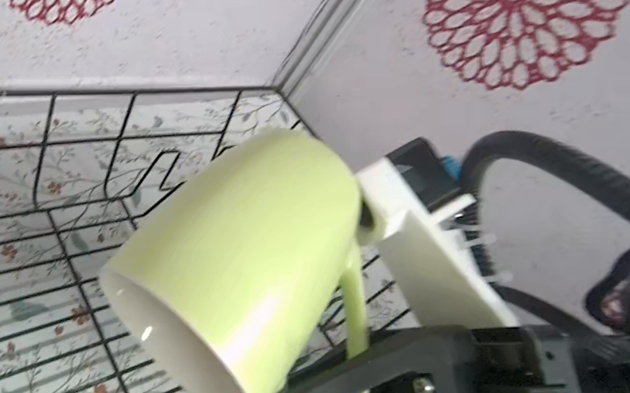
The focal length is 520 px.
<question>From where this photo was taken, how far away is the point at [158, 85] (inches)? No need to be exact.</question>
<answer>26 in</answer>
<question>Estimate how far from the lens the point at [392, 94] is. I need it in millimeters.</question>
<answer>839 mm</answer>
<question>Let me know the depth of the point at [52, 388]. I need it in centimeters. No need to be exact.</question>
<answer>34 cm</answer>
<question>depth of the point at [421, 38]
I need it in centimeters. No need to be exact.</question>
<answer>80 cm</answer>
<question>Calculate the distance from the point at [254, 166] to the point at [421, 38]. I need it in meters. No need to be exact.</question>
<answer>0.65 m</answer>
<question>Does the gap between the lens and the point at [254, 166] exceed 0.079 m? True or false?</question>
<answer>true</answer>
